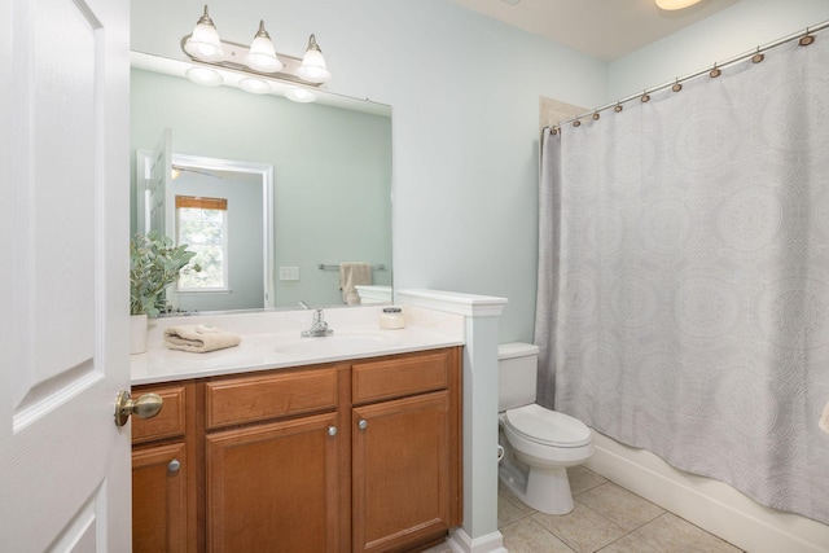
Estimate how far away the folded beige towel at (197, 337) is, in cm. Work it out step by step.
Edge pixels: (164, 339), (241, 339)
Actual size ≈ 27.7 cm
Size in the image = 241 - 164 = 77 px
Focal length ≈ 380 px
Distance from the camera = focal length × actual size / size in the image = 380 × 27.7 / 77 = 136.7 cm
